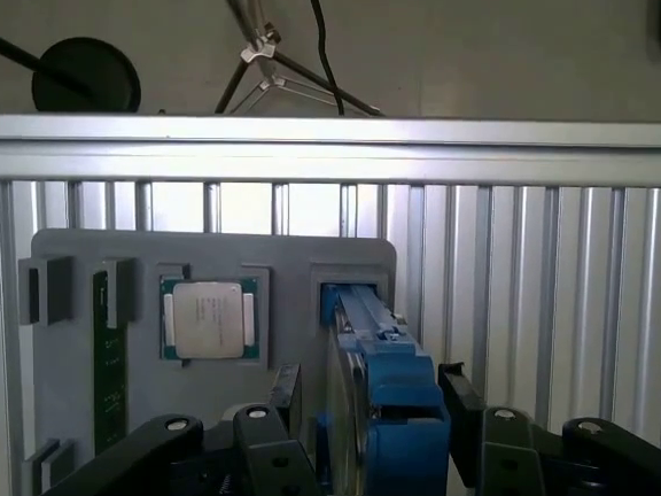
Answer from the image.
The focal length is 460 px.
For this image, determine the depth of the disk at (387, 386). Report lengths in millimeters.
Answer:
around 117 millimeters
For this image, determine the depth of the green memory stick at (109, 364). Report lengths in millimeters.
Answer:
around 250 millimeters
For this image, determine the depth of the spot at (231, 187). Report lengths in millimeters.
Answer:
around 267 millimeters
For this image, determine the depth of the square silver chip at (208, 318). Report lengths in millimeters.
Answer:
around 250 millimeters
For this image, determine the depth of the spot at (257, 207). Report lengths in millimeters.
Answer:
around 267 millimeters
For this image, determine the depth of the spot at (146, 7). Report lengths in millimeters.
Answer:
around 1087 millimeters
